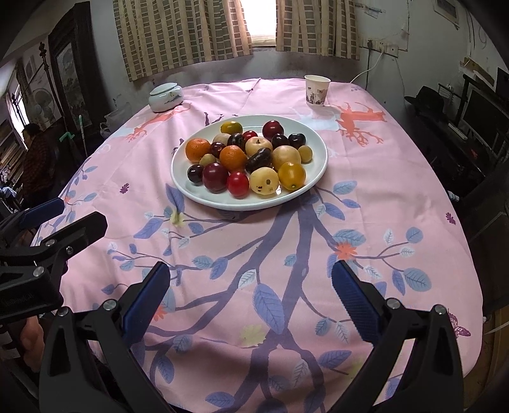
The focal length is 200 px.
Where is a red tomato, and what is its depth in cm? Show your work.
Position in the image: (237, 184)
Opposite edges: (237, 171), (237, 196)
Apparent size = 196 − 171 = 25 px
Real size ≈ 3.3 cm
Depth = focal length × real size / apparent size = 200 × 3.3 / 25 = 26.4 cm
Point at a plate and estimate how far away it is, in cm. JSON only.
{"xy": [253, 122], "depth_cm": 38.1}
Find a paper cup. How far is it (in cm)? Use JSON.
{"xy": [317, 85], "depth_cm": 41.6}
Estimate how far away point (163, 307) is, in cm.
18.3
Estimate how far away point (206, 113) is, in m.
0.481
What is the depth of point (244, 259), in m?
0.218
